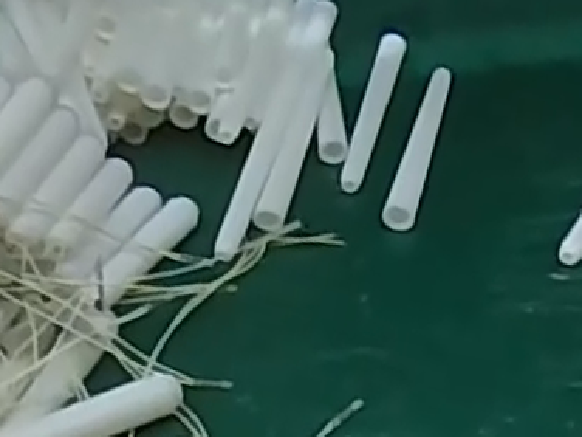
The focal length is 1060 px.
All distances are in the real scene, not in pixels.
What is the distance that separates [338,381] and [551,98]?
25.8 centimetres

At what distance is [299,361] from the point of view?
20.15 inches

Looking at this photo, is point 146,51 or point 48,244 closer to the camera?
point 48,244

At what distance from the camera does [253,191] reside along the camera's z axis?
0.603m

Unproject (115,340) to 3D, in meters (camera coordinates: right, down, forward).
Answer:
(-0.086, 0.059, 0.523)

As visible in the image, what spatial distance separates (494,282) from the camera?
54.3cm

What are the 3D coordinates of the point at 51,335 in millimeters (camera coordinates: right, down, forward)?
(-110, 54, 495)

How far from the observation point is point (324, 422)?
0.481 m

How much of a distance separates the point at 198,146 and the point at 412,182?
0.426 feet

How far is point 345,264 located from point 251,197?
7.1 centimetres

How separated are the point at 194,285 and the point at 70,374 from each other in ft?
0.268

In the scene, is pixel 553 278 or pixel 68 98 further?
pixel 68 98

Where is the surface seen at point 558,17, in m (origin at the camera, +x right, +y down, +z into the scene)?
(0.187, -0.140, 0.741)

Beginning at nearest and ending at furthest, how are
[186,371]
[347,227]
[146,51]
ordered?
[186,371] → [347,227] → [146,51]

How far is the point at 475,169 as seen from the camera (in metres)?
0.613

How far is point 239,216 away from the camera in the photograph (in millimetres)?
593

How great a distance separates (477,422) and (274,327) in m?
0.116

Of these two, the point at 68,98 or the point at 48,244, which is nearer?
the point at 48,244

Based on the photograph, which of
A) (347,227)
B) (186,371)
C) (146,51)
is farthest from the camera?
(146,51)

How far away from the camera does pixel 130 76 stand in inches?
25.06

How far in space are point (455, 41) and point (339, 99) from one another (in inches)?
4.03

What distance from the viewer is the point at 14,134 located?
56.2 centimetres

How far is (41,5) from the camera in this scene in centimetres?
67.6
